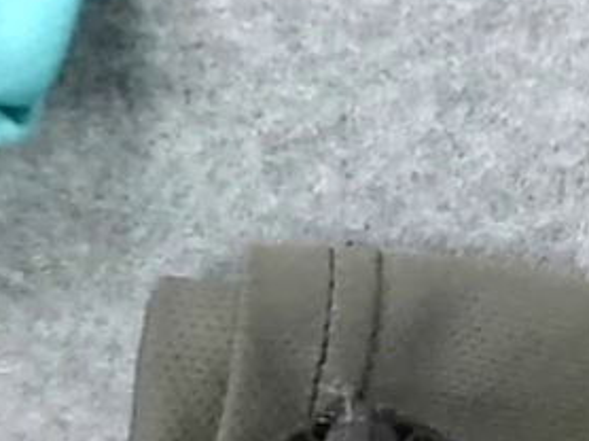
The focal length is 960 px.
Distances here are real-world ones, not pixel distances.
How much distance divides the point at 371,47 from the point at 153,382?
0.05 metres

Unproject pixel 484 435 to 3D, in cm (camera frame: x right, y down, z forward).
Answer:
(2.4, 2.8, 12.2)

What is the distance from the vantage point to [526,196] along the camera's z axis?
5.20 inches

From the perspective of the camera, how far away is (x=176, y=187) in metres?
0.14

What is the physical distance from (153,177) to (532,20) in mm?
57

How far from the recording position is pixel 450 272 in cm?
12.3

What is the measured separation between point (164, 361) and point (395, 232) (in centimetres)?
3.5

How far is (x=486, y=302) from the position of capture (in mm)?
122

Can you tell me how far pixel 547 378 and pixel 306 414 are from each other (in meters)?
0.03

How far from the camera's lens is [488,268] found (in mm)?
124

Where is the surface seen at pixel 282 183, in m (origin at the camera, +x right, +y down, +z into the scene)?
(-0.002, -0.005, 0.134)

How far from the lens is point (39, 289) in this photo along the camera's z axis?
0.446ft

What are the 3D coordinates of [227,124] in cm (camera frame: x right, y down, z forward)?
(-0.9, -1.3, 13.5)

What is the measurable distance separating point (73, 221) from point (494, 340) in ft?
0.19

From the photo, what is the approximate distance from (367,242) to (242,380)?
1.02 inches

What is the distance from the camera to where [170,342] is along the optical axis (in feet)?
0.41

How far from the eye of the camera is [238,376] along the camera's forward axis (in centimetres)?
12.3

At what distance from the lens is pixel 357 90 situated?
13.4 centimetres
